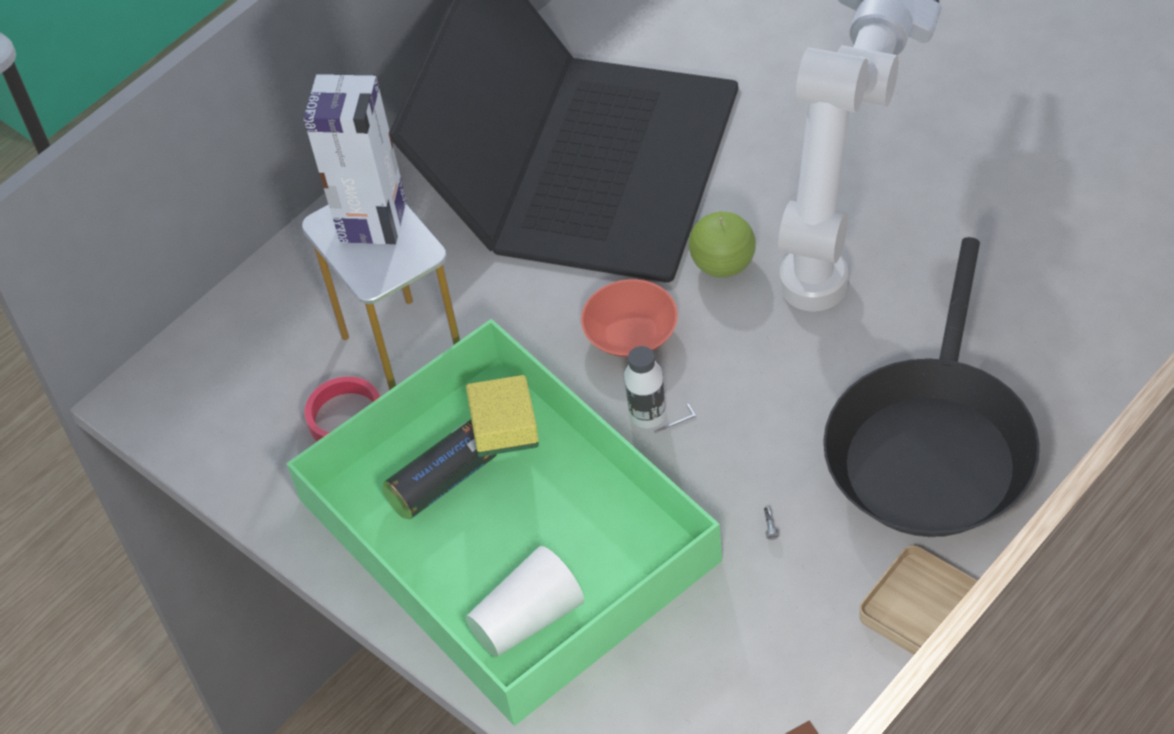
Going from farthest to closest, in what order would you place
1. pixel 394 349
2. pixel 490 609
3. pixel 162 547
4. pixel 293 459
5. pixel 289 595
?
pixel 289 595 > pixel 162 547 > pixel 394 349 > pixel 293 459 > pixel 490 609

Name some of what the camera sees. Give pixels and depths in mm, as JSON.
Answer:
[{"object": "laptop", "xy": [560, 143], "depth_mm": 2696}, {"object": "pan", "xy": [933, 436], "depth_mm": 2372}]

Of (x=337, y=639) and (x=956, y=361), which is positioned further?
(x=337, y=639)

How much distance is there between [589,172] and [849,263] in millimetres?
363

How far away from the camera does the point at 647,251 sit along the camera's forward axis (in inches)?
101.21

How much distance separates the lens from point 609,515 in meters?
2.35

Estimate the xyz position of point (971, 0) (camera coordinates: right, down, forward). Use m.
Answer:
(0.522, -0.497, 2.804)

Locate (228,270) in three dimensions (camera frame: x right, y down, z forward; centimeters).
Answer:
(-45.5, -12.3, 262.6)

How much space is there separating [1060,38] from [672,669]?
1.07 metres

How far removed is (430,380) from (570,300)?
0.22 meters

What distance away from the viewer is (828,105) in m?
2.34

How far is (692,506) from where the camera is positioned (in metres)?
2.27

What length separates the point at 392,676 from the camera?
333.7 centimetres

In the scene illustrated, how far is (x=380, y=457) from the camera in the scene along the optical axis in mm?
2429

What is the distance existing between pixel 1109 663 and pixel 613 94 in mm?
1032

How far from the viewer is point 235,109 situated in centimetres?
248.3

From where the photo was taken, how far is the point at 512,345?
2.43 metres

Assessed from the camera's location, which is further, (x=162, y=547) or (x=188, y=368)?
(x=162, y=547)
